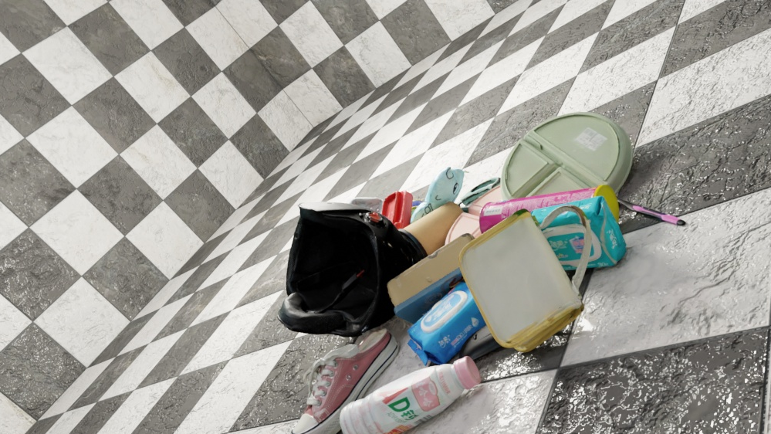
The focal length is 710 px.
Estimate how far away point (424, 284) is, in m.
1.103
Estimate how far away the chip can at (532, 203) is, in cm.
107.7
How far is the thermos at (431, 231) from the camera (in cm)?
135.3
